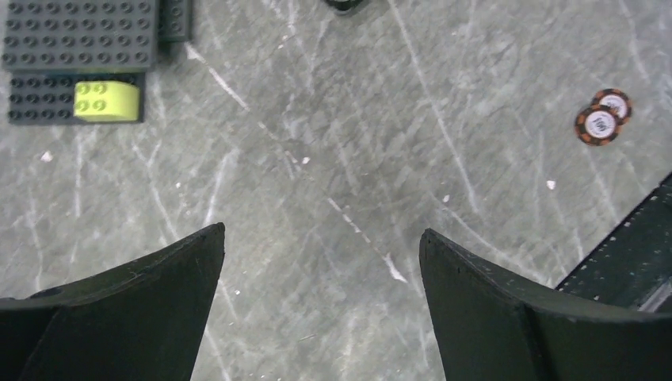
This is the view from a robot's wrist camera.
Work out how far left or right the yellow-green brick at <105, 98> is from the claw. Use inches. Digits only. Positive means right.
-8.2
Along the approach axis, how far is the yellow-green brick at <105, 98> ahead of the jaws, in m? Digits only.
0.183
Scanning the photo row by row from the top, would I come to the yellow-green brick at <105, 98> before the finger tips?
yes
